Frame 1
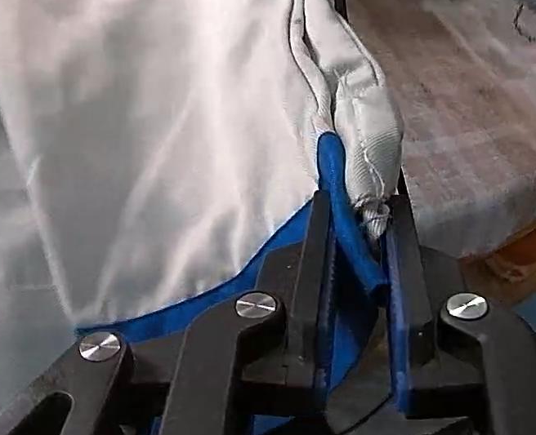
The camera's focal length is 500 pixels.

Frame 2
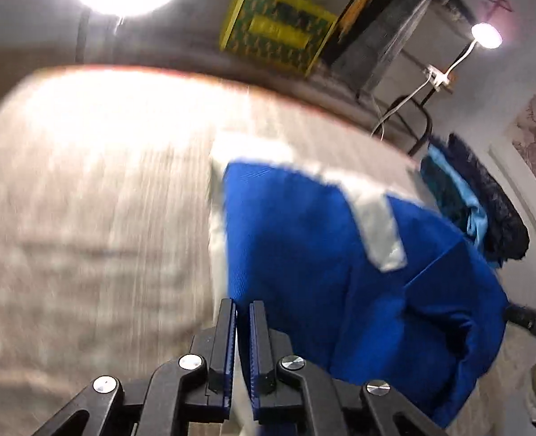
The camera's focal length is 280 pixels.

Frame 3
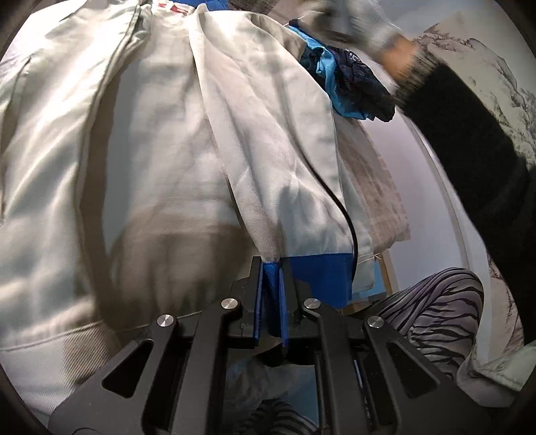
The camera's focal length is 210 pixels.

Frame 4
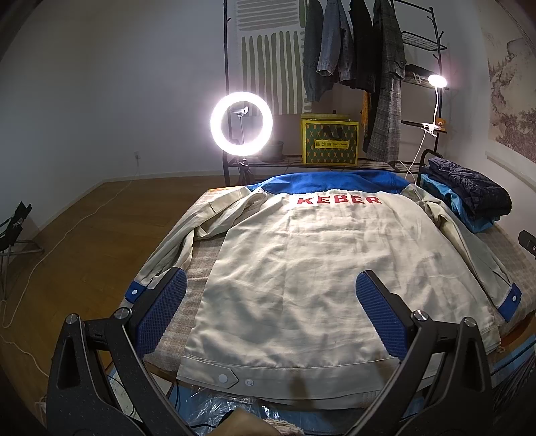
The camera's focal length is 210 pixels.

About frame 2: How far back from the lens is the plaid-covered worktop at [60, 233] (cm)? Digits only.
20.2
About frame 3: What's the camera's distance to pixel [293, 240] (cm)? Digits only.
12.8
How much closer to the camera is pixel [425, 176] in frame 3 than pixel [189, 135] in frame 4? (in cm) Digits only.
84.4
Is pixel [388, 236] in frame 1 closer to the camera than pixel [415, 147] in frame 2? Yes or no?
yes
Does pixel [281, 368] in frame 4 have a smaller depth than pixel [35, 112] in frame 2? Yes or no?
yes
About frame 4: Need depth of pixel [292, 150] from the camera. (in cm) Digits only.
126.1
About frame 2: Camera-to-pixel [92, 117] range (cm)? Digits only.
30.8
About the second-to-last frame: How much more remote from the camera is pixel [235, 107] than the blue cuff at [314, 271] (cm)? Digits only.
3.9
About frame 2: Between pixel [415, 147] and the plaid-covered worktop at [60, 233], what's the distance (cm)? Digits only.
144.9
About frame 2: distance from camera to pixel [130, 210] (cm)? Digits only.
25.2
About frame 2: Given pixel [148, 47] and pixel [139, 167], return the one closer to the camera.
pixel [139, 167]
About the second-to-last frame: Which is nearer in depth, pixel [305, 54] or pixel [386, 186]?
pixel [305, 54]
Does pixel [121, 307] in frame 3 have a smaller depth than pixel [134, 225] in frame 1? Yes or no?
yes
